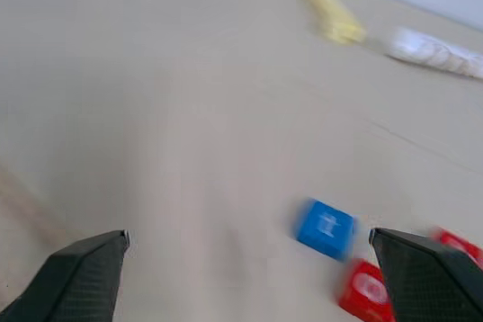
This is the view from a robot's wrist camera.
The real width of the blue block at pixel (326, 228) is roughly 31 mm.
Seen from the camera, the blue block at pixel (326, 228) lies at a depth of 211 mm.
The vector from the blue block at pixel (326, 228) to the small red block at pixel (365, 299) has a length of 47 mm.
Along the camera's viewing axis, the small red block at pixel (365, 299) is 182 mm out.
